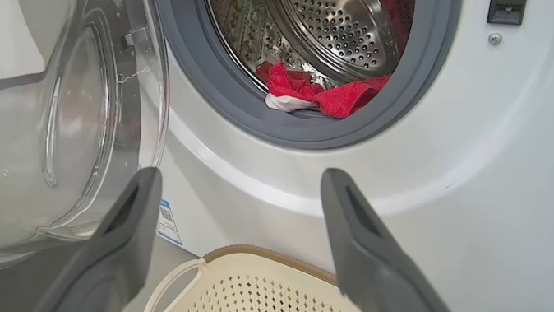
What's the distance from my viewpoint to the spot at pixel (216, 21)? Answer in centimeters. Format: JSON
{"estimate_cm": 55.9}
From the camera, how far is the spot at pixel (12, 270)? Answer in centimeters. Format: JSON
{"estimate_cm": 28.4}
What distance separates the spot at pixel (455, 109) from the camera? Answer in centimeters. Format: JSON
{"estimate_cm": 36.1}
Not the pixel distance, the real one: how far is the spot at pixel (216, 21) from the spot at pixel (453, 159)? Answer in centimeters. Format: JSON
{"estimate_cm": 35.7}
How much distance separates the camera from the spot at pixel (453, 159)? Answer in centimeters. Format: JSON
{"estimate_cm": 37.9}
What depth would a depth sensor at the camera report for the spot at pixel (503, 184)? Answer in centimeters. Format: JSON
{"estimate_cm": 35.1}
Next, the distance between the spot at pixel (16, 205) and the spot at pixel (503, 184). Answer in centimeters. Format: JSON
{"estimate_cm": 37.8}
